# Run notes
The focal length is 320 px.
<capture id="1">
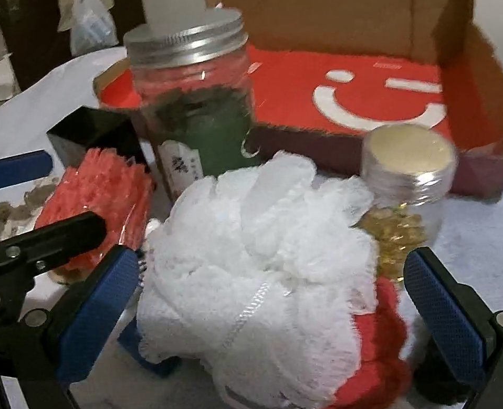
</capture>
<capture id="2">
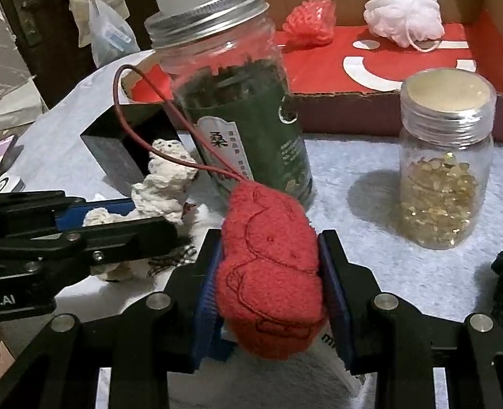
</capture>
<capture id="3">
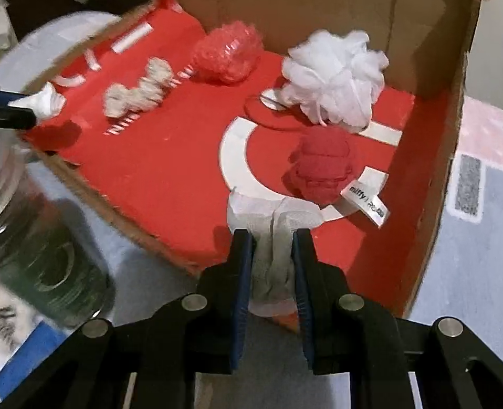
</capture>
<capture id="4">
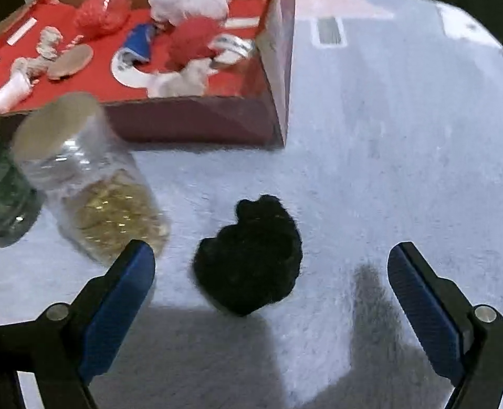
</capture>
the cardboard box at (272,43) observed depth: 135 mm.
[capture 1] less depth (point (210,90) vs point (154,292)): Point (154,292).
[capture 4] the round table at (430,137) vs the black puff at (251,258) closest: The black puff.
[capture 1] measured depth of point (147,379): 136 mm.
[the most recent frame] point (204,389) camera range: 113 mm.
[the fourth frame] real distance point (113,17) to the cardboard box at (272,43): 267 mm.
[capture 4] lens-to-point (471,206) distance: 142 mm.
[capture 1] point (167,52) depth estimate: 111 mm.
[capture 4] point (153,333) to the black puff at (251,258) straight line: 57 mm.
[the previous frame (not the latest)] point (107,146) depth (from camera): 278 mm.
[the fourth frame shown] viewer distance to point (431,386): 99 mm.
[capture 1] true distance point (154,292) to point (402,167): 97 mm.
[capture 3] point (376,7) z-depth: 240 mm.
